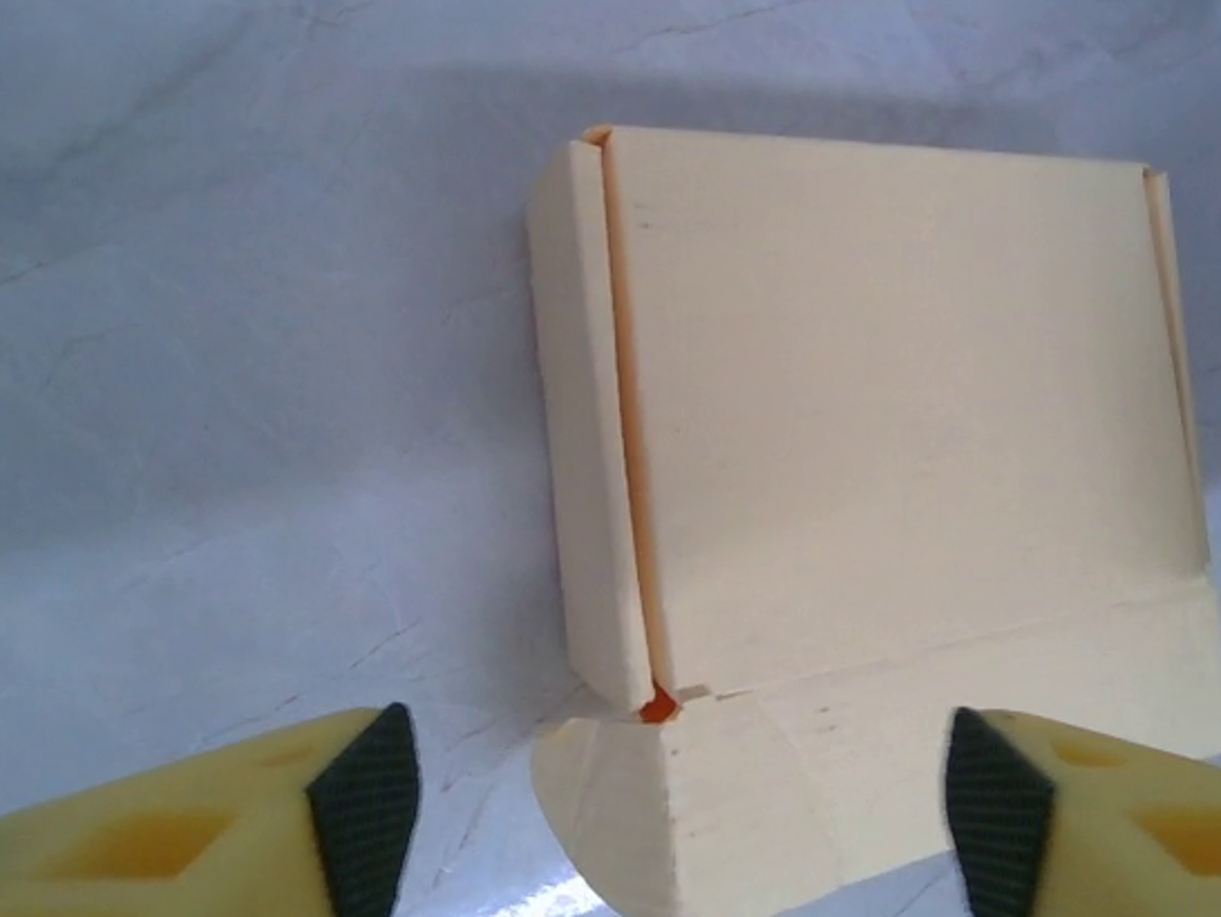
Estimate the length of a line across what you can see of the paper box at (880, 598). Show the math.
Actual size ≈ 14.1 cm
Opposite edges: (879, 147), (882, 872)
Size in the image = √((882 − 879)² + (872 − 147)²) = 725 px
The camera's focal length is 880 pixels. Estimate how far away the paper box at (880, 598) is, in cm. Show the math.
Depth = focal length × actual size / size in the image = 880 × 14.1 / 725 = 17.1 cm
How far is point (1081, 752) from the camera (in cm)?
7.7
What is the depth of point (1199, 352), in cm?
27.9
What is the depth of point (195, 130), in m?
0.17
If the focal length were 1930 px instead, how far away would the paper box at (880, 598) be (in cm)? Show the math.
Depth = focal length × actual size / size in the image = 1930 × 14.1 / 725 = 37.5 cm
